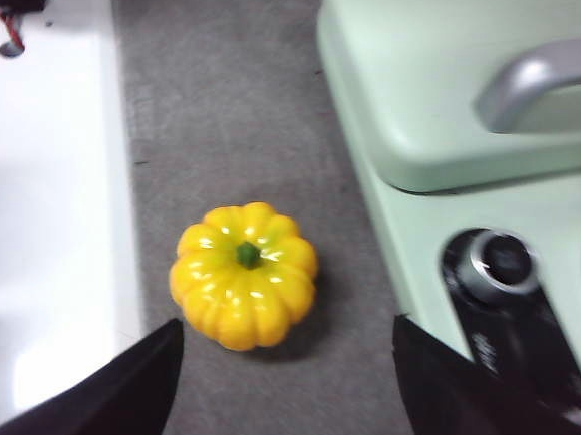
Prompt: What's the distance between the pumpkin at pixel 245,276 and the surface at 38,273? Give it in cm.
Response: 14.4

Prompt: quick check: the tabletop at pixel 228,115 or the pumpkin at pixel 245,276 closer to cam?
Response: pumpkin

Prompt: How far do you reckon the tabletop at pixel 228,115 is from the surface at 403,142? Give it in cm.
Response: 15.9

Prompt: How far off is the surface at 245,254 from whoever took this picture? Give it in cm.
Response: 23.4

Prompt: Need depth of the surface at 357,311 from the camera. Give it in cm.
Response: 28.2

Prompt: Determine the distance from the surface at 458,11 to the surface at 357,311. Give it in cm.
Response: 19.1

